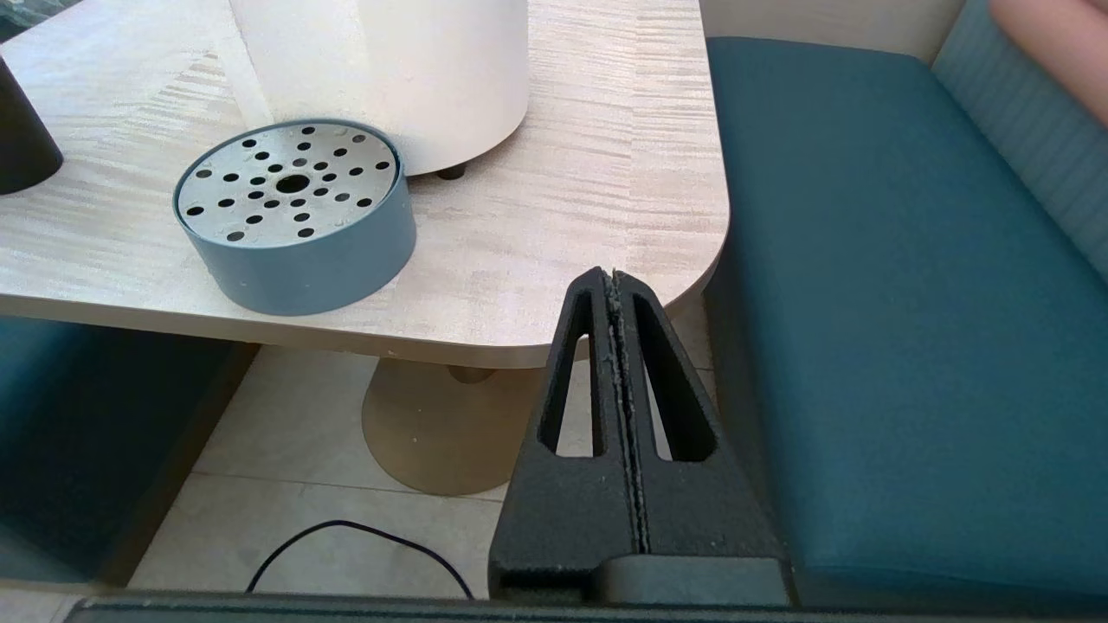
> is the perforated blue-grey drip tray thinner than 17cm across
yes
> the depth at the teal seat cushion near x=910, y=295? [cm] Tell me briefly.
About 75.2cm from the camera.
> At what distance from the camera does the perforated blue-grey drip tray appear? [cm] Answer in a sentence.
The depth is 30.0cm.
